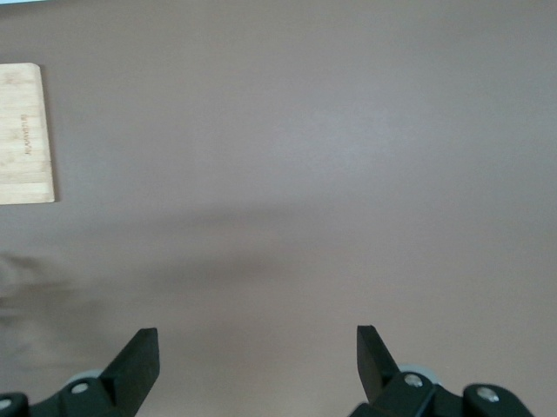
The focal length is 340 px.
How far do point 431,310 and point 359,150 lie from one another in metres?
0.318

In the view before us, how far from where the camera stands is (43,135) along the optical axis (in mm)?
587

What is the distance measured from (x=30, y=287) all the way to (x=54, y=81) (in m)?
0.382

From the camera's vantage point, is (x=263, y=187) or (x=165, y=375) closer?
(x=263, y=187)

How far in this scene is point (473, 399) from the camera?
0.307 feet

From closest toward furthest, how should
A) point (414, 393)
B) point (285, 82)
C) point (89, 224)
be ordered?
point (414, 393), point (285, 82), point (89, 224)

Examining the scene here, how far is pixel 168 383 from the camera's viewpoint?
2.099ft

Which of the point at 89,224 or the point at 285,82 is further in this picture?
the point at 89,224

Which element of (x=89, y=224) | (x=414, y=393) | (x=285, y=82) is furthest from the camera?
(x=89, y=224)

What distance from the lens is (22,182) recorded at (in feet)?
1.949

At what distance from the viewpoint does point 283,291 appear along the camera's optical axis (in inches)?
24.12

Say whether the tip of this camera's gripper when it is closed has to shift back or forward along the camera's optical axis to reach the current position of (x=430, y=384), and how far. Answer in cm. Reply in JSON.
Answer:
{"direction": "back", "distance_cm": 6.1}

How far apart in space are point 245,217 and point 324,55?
1.014 ft

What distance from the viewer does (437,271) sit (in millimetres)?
600

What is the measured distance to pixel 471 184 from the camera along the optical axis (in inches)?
22.88

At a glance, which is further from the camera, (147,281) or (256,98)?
(147,281)

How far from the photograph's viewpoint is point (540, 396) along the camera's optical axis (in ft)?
2.025

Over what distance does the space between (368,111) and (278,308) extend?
38.5 cm

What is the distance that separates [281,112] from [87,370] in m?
0.610

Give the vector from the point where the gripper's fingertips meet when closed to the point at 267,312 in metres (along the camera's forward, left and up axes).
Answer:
(0.454, 0.013, -0.129)

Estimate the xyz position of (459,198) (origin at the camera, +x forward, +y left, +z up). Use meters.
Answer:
(0.584, -0.311, 0.020)

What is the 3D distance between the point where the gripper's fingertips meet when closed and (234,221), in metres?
0.445

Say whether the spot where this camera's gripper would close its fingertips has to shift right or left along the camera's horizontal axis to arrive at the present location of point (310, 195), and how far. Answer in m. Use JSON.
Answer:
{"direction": "right", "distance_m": 0.063}

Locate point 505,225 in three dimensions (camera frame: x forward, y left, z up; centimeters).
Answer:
(58.7, -39.4, -2.7)

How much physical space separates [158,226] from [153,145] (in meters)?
0.144

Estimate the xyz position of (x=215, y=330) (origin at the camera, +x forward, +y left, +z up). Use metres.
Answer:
(0.625, 0.121, -0.225)

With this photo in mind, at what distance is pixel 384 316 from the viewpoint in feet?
2.007
